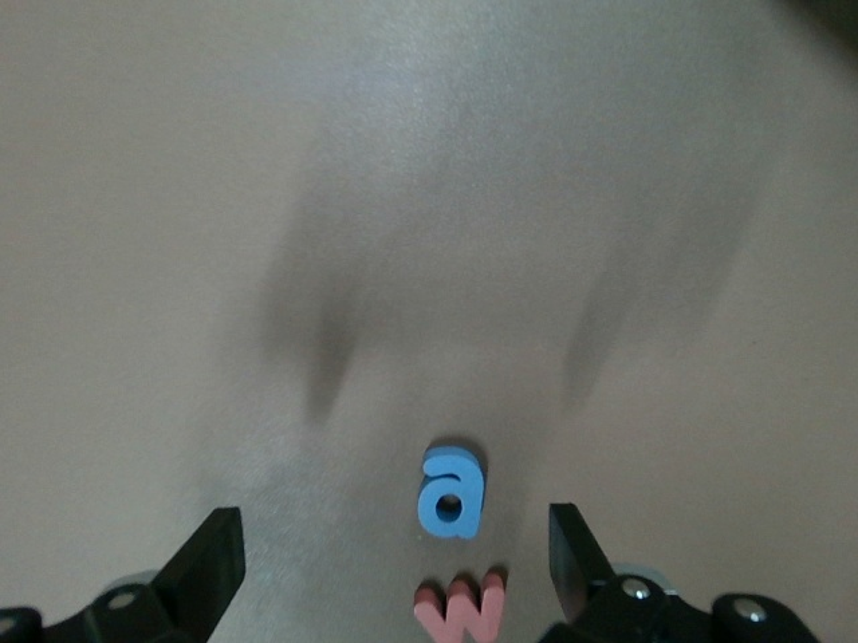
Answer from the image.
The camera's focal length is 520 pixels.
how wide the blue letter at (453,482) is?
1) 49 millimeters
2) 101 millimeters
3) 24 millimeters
3
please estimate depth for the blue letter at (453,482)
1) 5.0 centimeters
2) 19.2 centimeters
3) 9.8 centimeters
2
